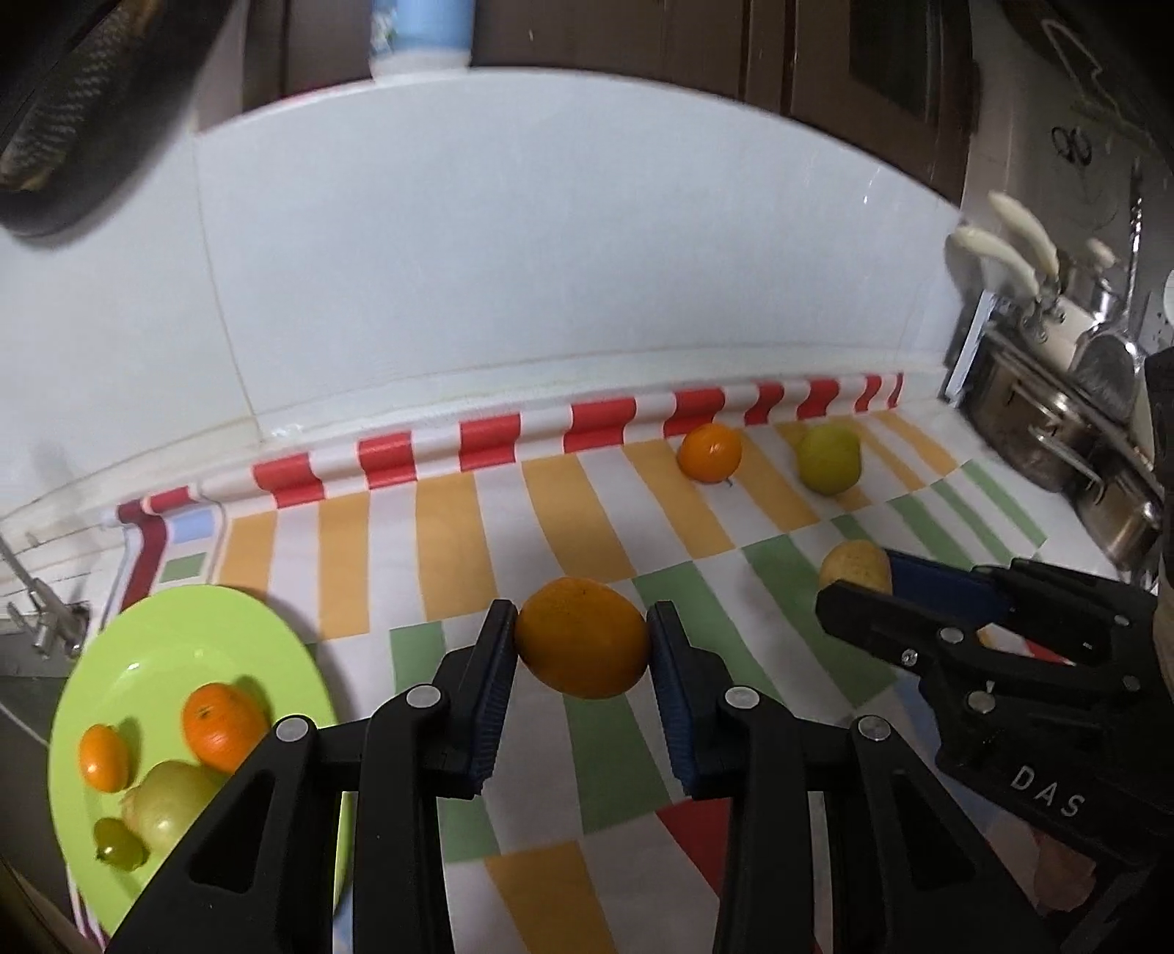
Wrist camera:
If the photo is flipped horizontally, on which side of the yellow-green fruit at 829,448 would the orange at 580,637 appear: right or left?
Right
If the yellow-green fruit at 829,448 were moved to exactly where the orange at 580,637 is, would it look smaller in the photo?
No
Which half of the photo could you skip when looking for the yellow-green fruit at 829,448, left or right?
Left
